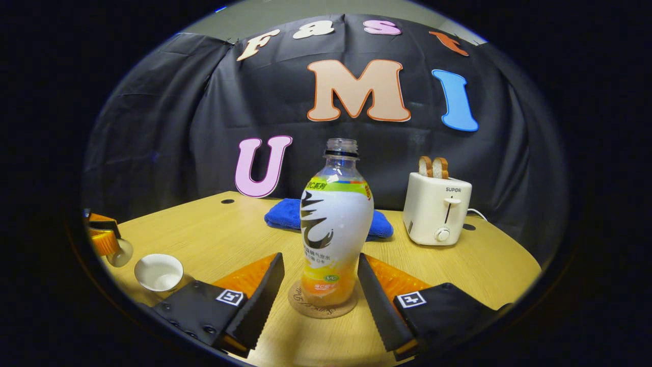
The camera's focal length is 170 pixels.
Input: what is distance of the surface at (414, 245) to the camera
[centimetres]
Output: 33 centimetres
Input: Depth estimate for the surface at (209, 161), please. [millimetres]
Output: 739 millimetres
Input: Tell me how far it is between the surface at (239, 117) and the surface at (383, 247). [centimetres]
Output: 92 centimetres
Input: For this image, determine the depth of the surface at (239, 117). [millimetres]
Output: 715 millimetres
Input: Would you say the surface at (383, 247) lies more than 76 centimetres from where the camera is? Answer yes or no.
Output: no
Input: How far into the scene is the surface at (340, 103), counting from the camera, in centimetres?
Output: 53 centimetres
